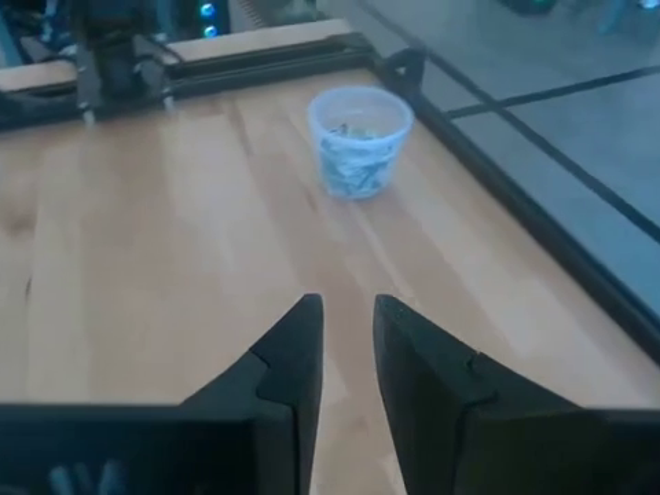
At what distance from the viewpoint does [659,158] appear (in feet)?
6.523

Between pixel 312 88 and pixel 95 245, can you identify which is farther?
pixel 312 88

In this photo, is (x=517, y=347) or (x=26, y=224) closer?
(x=517, y=347)

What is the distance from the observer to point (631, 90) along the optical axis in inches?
94.30

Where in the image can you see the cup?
[356,138]

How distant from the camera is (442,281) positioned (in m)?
0.420

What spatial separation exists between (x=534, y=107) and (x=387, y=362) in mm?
2473

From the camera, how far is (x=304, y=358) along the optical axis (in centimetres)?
7.3

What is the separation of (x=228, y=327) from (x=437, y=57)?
261.0 centimetres

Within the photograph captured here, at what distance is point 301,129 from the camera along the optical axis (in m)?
0.581

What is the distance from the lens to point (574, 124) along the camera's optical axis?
7.082 feet

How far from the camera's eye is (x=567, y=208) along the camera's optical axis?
5.738 feet

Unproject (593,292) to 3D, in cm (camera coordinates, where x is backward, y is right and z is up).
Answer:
(-41.2, 23.7, -4.0)

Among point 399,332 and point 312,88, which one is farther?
point 312,88

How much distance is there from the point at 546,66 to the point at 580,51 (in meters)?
0.333

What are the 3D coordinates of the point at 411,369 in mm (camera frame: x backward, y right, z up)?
(-82, 15, -22)

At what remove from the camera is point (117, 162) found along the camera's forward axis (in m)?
0.523

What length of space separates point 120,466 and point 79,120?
2.180 ft
